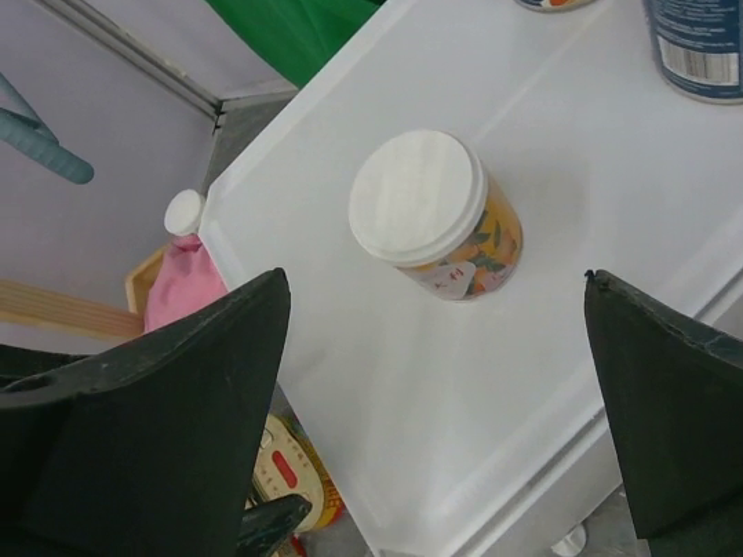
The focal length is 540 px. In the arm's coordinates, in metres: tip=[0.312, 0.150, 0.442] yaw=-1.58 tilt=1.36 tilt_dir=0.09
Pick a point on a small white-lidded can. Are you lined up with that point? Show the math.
Small white-lidded can: pixel (430, 213)
Where the gripper would land, going straight down: (553, 369)
Error right in the picture: about -0.029 m
Error up in the picture: about 0.056 m
Picture right, in the arm's axes = (cos(yaw), sin(yaw)) = (cos(-1.58), sin(-1.58)) = (-0.009, -1.000)
Picture up, in the arm's axes = (-sin(yaw), cos(yaw)) = (1.000, -0.009)
Move = error right * picture right + error up * picture up = -0.029 * (-0.009, -1.000) + 0.056 * (1.000, -0.009) = (0.056, 0.028) m
New position = tip + move = (0.312, 0.150) + (0.056, 0.028) = (0.368, 0.178) m
Length of the move = sqrt(0.056^2 + 0.028^2) = 0.063 m
Lined up (within 0.02 m)? 0.063 >= 0.02, so no
